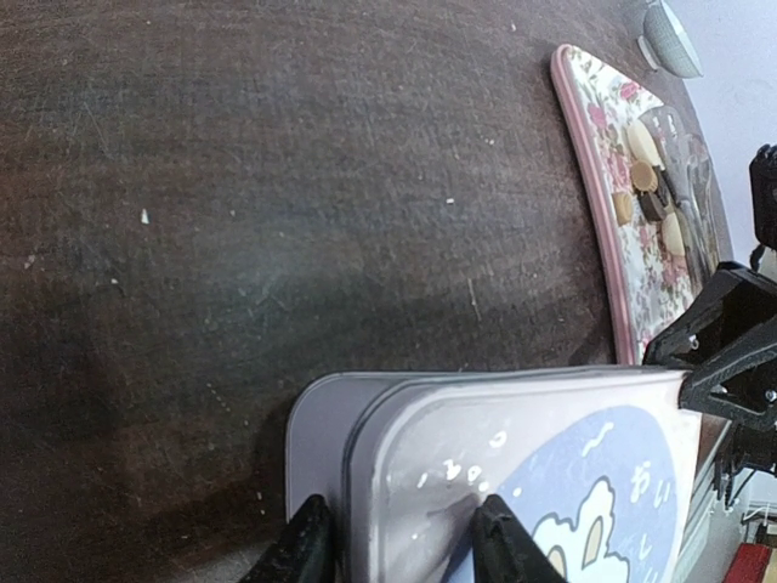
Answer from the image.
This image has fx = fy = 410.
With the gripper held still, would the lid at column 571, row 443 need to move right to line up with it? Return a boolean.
False
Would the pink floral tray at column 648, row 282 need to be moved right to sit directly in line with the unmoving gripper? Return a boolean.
False
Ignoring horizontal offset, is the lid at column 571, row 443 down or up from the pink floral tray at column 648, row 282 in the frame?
Down
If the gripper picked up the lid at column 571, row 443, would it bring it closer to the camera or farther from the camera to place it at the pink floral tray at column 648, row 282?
Farther
